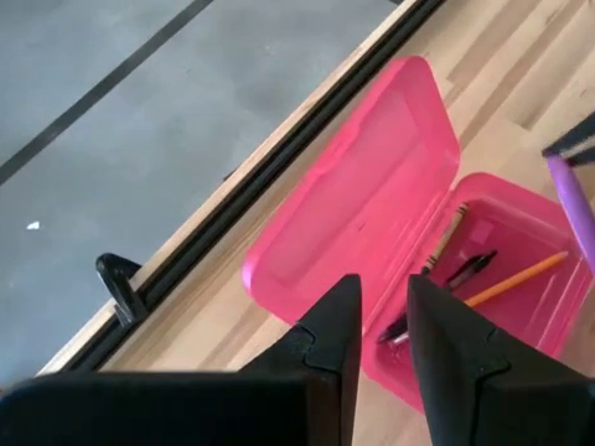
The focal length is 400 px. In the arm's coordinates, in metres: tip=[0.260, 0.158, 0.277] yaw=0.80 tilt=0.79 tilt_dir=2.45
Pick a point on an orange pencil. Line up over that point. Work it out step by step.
Orange pencil: at (517, 275)
Going straight down, the gripper lands at: (391, 376)
Gap right in the picture ~ 0.126 m
Gap up in the picture ~ 0.092 m
Picture right, in the arm's axes = (cos(yaw), sin(yaw)) = (cos(0.80), sin(0.80)) = (0.697, 0.717)
Picture up, in the arm's axes = (-sin(yaw), cos(yaw)) = (-0.717, 0.697)
Move = gap right * picture right + gap up * picture up = 0.126 * (0.697, 0.717) + 0.092 * (-0.717, 0.697) = (0.022, 0.154) m
Goal = tip + move = (0.260, 0.158) + (0.022, 0.154) = (0.282, 0.312) m
Length of the move = sqrt(0.022**2 + 0.154**2) = 0.156 m
Lined up before the move (within 0.02 m)? 0.156 >= 0.02, so no
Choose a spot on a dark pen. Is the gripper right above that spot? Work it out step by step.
Dark pen: at (467, 268)
Going straight down, the gripper lands at: (391, 376)
Gap right in the picture ~ 0.080 m
Gap up in the picture ~ 0.101 m
Picture right, in the arm's axes = (cos(yaw), sin(yaw)) = (cos(0.80), sin(0.80)) = (0.697, 0.717)
Picture up, in the arm's axes = (-sin(yaw), cos(yaw)) = (-0.717, 0.697)
Move = gap right * picture right + gap up * picture up = 0.080 * (0.697, 0.717) + 0.101 * (-0.717, 0.697) = (-0.017, 0.128) m
Goal = tip + move = (0.260, 0.158) + (-0.017, 0.128) = (0.243, 0.286) m
Length of the move = sqrt((-0.017)**2 + 0.128**2) = 0.129 m
Lined up (within 0.02 m)? 0.129 >= 0.02, so no
